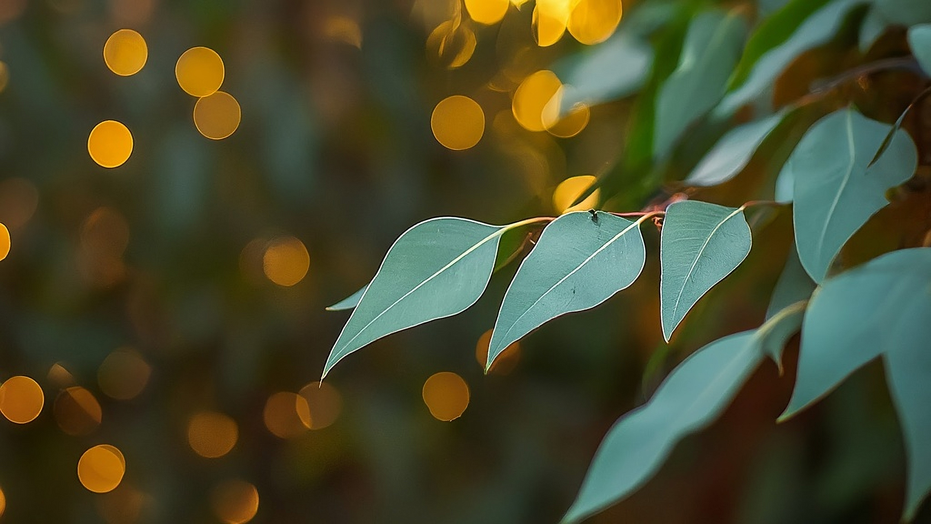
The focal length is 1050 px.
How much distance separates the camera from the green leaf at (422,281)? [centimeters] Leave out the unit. 31
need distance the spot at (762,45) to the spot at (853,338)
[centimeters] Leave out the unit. 14
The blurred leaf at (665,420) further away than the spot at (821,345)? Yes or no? yes
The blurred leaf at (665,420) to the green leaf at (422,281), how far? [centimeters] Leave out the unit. 13
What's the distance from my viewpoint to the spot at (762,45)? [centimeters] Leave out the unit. 42
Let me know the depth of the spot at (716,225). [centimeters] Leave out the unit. 31
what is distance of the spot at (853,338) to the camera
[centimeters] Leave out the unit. 33
